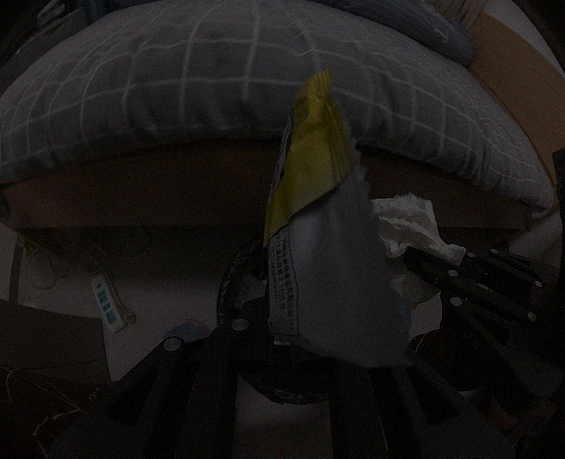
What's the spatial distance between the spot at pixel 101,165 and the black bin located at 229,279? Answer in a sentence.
The distance separating the spot at pixel 101,165 and the black bin located at 229,279 is roughly 23.0 cm.
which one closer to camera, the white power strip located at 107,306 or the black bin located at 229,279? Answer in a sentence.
In the depth comparison of the white power strip located at 107,306 and the black bin located at 229,279, the closer one is the black bin.
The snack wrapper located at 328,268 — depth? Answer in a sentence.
Judging by eye, the snack wrapper located at 328,268 is 6.3 cm from the camera.
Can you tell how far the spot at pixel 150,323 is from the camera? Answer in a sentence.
The camera sees the spot at pixel 150,323 at a depth of 46.5 cm.
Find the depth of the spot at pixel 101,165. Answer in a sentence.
The picture puts the spot at pixel 101,165 at a depth of 16.7 cm.
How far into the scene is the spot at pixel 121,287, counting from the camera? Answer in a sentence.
The z-distance from the camera to the spot at pixel 121,287 is 48.3 cm.
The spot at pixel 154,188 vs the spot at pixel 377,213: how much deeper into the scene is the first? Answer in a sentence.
In this image, the spot at pixel 154,188 is behind the spot at pixel 377,213 by roughly 7.9 cm.
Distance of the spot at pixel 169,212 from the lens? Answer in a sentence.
The spot at pixel 169,212 appears at a camera distance of 28.4 cm.
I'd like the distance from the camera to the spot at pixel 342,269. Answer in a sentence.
In this image, the depth of the spot at pixel 342,269 is roughly 6.2 cm.
